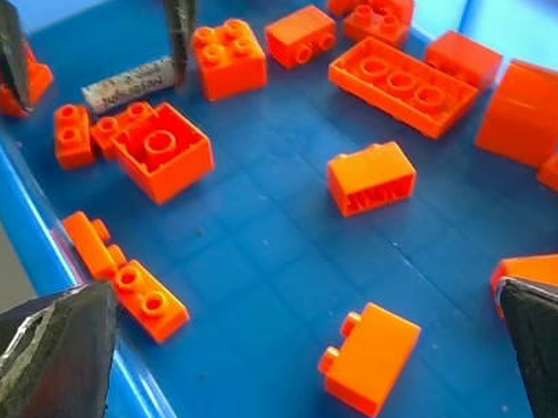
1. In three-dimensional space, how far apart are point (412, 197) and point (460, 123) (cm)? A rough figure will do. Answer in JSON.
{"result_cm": 5}
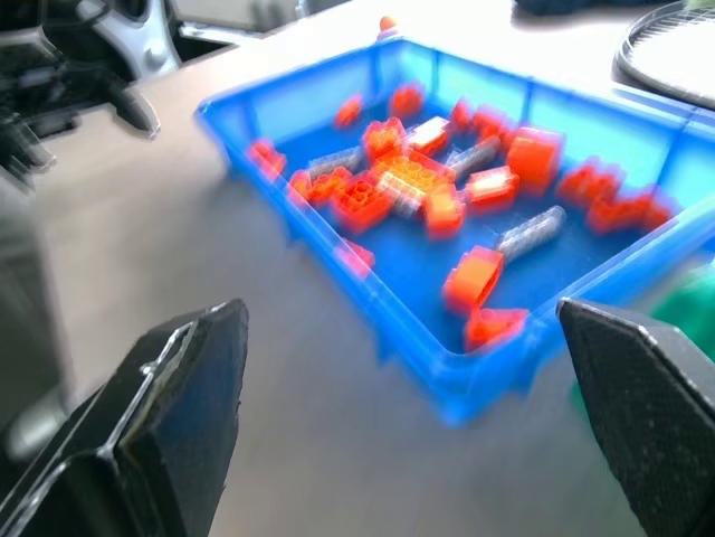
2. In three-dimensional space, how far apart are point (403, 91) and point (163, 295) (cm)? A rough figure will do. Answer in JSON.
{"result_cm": 28}
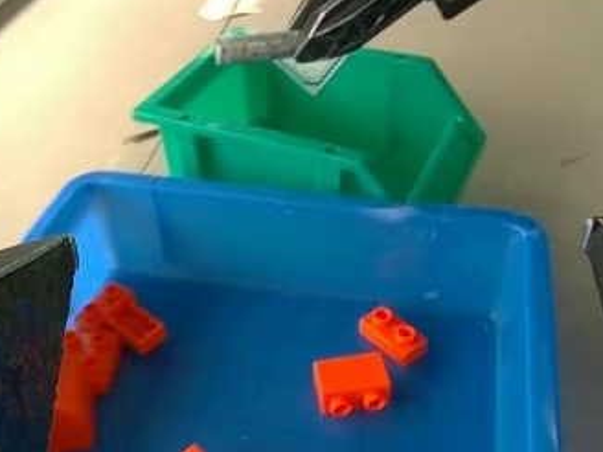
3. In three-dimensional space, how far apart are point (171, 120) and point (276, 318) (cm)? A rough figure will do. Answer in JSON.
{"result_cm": 12}
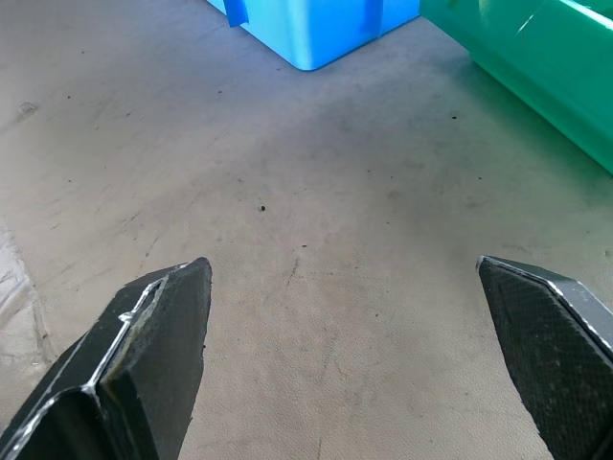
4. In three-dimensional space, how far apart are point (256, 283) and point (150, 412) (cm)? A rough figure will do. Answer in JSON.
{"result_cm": 8}
